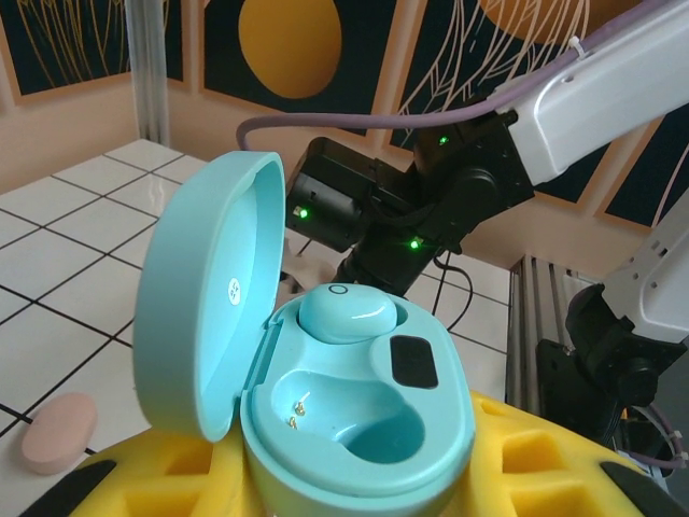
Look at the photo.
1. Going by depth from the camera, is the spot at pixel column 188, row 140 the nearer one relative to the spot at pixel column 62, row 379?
no
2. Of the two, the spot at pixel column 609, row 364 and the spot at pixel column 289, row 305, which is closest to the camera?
spot at pixel column 289, row 305
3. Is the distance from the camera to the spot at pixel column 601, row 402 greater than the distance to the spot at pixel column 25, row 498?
yes
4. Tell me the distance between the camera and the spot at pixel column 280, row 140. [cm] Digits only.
76.1
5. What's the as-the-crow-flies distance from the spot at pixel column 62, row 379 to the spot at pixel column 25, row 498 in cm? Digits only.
10.3
